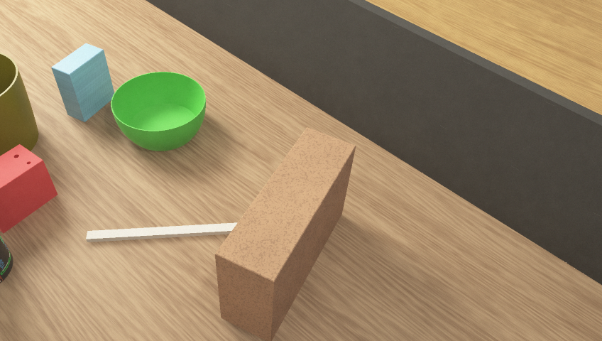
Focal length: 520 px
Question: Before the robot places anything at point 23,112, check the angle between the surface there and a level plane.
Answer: 87 deg

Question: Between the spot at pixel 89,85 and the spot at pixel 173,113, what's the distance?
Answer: 12.7 cm

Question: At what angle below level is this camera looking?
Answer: 47 deg

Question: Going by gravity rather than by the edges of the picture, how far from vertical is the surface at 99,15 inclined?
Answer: 90 deg

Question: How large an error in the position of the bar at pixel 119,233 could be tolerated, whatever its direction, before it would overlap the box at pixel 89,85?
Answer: 21.3 cm

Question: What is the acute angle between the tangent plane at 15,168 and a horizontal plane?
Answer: 0 deg

